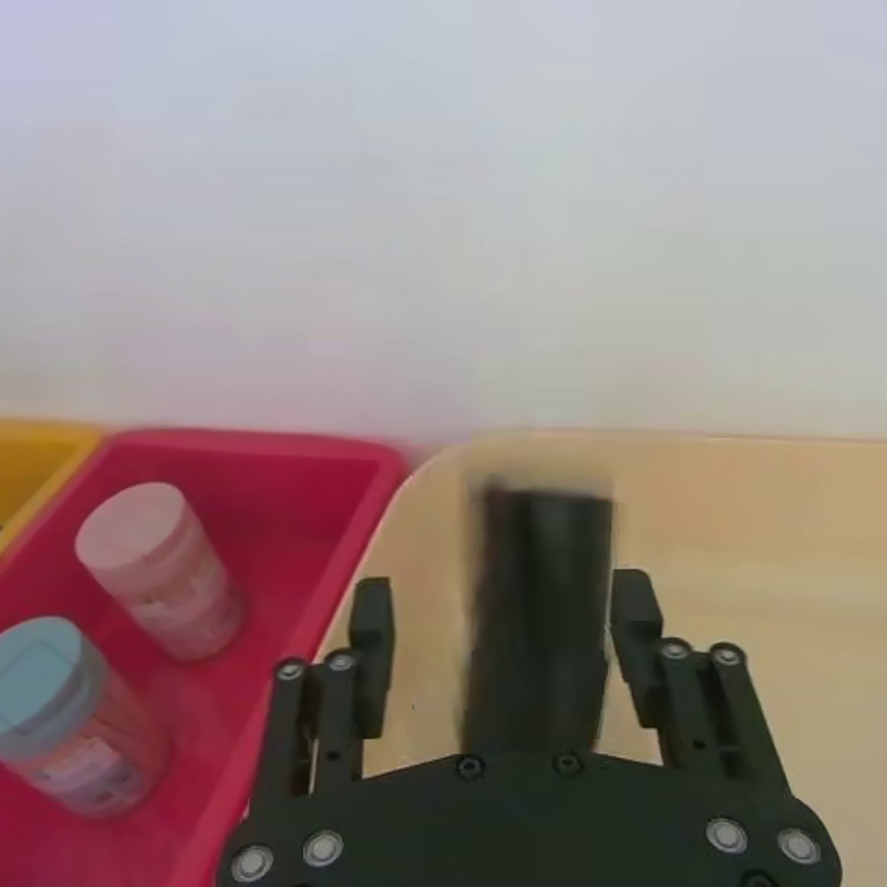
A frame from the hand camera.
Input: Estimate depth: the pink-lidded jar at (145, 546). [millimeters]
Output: 312 millimeters
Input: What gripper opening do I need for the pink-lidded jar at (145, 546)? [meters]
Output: 0.05 meters
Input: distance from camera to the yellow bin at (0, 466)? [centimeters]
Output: 43 centimeters
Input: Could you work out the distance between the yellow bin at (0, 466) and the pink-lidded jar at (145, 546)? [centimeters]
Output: 19 centimeters
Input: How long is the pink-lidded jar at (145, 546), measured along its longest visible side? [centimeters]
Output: 9 centimeters
